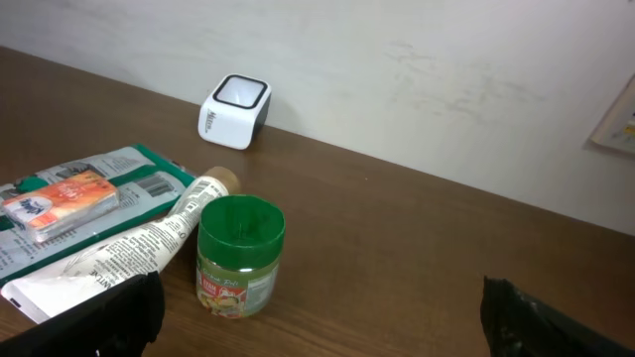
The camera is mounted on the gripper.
The TCP must translate sideways to align with the orange carton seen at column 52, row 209, by 9 inches to the left.
The along-axis distance from the fingertips to the orange carton works out to 7 inches.
